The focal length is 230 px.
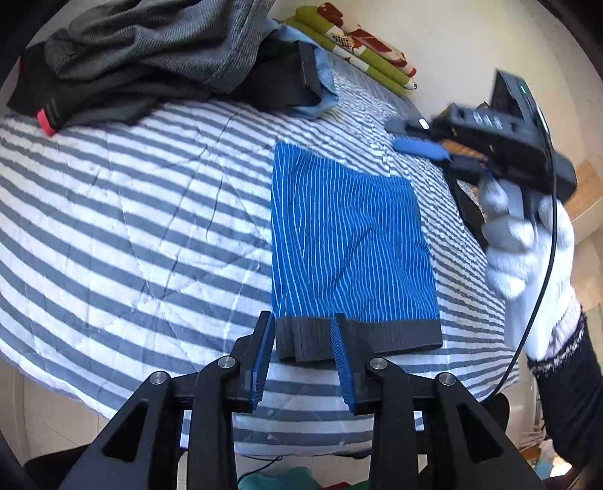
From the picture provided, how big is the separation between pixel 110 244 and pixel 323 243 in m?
0.19

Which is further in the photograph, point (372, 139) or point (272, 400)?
point (372, 139)

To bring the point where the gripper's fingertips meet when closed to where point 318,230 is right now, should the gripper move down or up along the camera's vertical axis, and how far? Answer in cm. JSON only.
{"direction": "up", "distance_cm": 6.1}

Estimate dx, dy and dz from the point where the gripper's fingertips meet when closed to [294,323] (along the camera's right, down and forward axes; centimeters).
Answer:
(-0.6, 1.6, 4.4)

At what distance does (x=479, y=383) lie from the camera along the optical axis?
0.960 ft

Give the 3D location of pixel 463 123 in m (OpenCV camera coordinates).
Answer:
(0.118, -0.098, 0.119)

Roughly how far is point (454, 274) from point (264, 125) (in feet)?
1.36

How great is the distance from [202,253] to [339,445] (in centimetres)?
19.9

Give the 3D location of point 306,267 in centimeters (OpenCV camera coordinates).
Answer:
(0.2, 0.9, 20.4)

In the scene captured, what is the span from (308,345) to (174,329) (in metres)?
0.10

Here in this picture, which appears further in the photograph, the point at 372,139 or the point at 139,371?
the point at 372,139

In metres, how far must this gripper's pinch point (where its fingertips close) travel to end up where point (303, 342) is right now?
0.05

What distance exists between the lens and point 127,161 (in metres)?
0.16

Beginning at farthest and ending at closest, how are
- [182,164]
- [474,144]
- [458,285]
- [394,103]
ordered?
[394,103] → [458,285] → [182,164] → [474,144]

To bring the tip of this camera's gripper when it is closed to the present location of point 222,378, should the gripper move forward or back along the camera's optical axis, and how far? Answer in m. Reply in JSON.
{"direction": "back", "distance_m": 0.063}

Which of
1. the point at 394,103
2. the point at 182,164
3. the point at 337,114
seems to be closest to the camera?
the point at 182,164

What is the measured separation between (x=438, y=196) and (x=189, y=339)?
596mm

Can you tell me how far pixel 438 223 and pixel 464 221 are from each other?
0.17 m

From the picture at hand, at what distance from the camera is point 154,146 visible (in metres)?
0.18

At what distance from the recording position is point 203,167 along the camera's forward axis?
20.4cm

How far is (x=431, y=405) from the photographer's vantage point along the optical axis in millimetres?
61

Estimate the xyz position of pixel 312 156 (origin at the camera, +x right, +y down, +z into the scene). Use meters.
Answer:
(0.012, -0.125, 0.272)

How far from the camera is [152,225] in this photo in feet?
0.51

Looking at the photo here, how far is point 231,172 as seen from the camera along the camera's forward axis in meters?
0.22

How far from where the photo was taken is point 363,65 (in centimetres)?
100.9

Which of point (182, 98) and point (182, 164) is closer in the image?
point (182, 164)

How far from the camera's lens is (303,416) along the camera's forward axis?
0.15m
